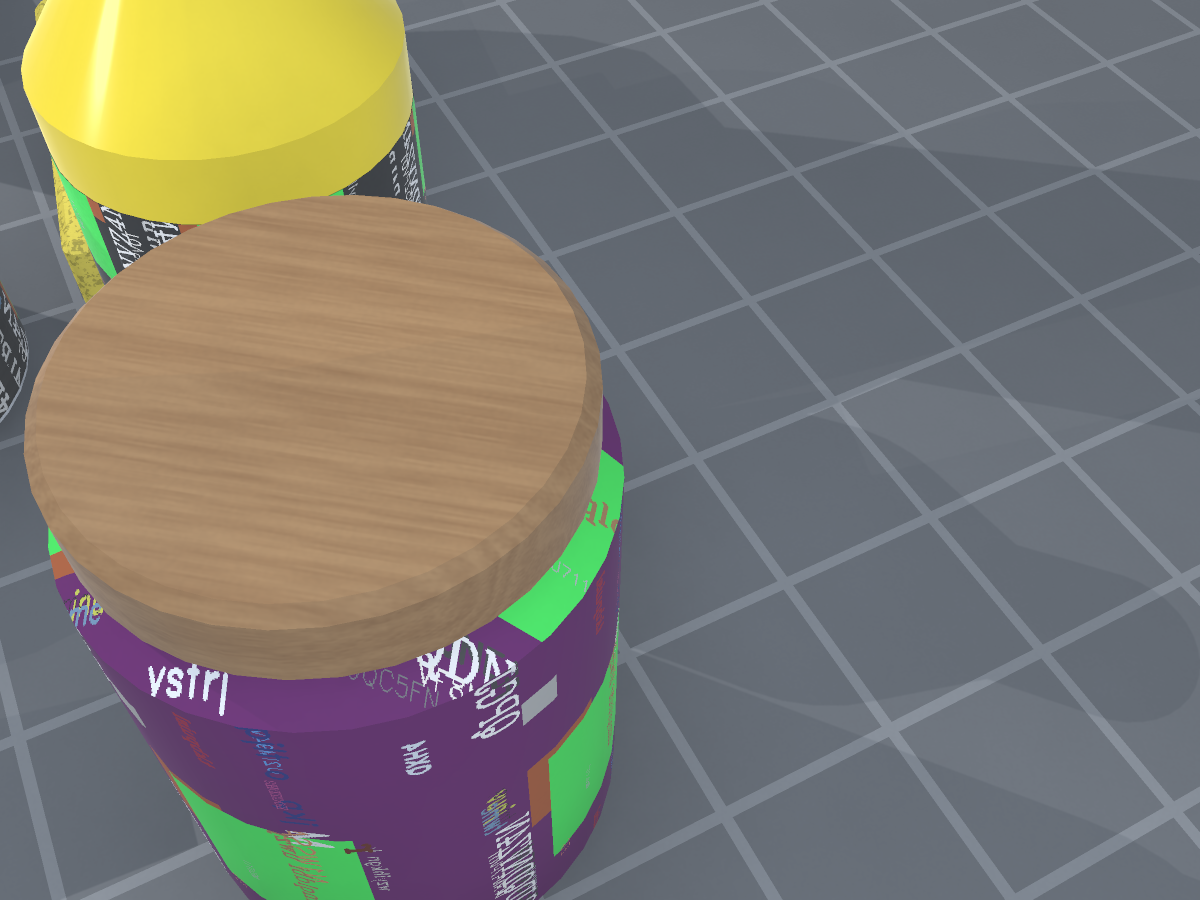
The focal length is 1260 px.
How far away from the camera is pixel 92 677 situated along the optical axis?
249 mm

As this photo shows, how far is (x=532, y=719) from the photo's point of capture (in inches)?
6.53

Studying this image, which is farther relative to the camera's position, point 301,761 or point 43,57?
point 43,57

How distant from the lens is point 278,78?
202 millimetres

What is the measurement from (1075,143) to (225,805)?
0.295 metres

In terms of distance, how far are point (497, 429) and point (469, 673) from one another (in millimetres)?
29

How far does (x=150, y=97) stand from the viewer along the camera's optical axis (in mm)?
199

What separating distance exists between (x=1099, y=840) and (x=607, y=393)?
140 millimetres

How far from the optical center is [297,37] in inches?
8.01

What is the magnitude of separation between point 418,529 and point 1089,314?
0.753ft

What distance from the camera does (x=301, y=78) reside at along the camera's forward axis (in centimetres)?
20.4

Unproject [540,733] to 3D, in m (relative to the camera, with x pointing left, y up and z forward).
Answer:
(0.008, -0.038, 0.171)

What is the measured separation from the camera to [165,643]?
0.465 feet

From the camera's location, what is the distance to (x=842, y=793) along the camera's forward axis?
23.5 centimetres

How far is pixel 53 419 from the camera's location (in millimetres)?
149

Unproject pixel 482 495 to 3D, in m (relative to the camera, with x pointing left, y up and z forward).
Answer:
(0.013, -0.005, 0.142)

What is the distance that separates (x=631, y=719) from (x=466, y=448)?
113 millimetres

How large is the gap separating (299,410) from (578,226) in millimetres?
194

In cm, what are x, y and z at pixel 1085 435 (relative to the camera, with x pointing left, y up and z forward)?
(-11.2, 0.3, 29.0)
